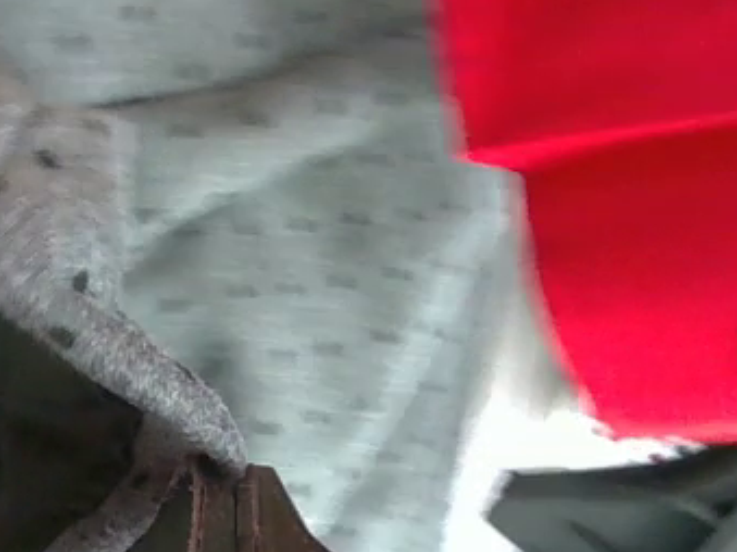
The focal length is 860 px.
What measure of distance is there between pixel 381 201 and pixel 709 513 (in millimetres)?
186

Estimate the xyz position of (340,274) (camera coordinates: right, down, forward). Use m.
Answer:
(-0.010, 0.000, 0.288)

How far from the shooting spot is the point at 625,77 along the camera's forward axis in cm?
19.9

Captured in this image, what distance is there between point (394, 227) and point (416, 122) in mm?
36

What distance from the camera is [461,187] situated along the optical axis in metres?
0.328

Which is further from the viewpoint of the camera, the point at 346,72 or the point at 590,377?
the point at 346,72

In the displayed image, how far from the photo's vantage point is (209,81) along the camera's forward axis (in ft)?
0.800

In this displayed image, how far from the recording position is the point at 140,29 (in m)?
0.222

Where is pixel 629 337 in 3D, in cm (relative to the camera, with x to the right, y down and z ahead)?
(6.6, 1.6, 22.7)

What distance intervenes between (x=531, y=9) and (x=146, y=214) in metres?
0.106

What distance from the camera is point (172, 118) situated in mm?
231

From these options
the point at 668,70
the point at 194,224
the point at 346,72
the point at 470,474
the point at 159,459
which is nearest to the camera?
the point at 159,459

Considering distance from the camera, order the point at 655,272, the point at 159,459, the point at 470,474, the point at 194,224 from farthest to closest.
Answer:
1. the point at 470,474
2. the point at 194,224
3. the point at 655,272
4. the point at 159,459

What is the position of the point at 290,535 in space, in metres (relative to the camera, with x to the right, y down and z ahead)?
(-0.009, 0.031, 0.098)

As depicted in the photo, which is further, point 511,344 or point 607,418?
point 511,344

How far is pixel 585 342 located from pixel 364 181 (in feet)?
0.324

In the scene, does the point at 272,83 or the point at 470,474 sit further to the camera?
the point at 470,474

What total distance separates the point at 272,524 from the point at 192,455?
0.034 meters

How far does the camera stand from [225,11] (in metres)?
0.246

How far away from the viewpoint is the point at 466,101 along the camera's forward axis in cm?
21.8

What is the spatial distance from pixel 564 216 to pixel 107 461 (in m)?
0.131

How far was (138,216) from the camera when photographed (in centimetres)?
22.3

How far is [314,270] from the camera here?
0.924 feet
